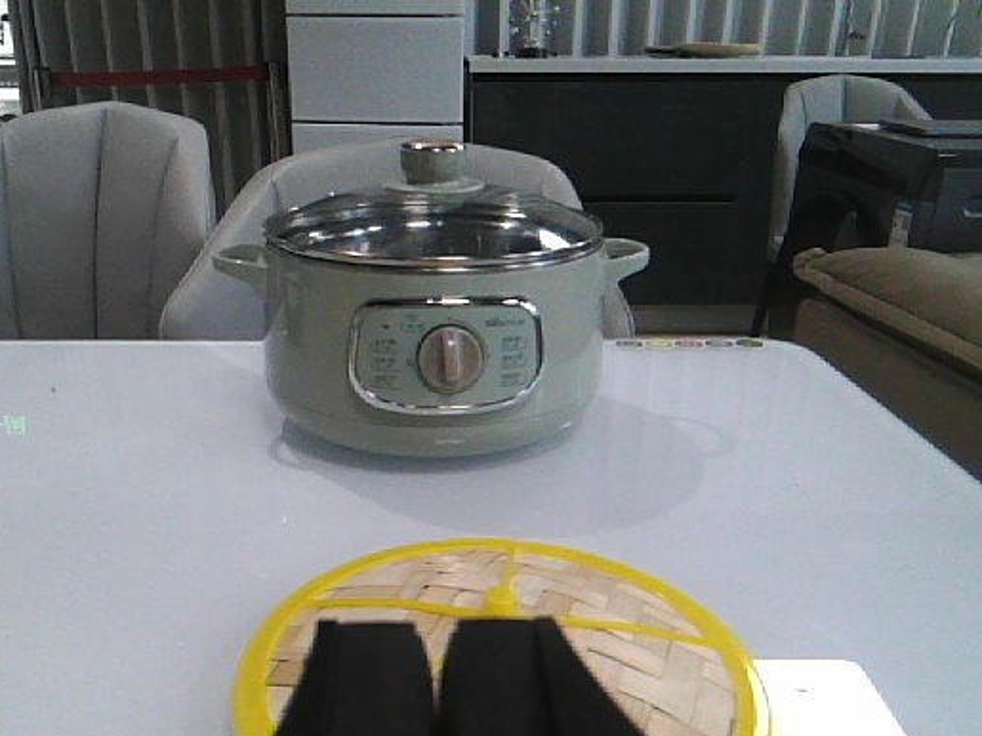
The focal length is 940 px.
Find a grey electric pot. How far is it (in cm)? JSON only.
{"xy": [435, 300], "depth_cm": 56.0}
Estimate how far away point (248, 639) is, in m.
0.447
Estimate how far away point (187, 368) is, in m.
0.802
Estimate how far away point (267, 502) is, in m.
0.578
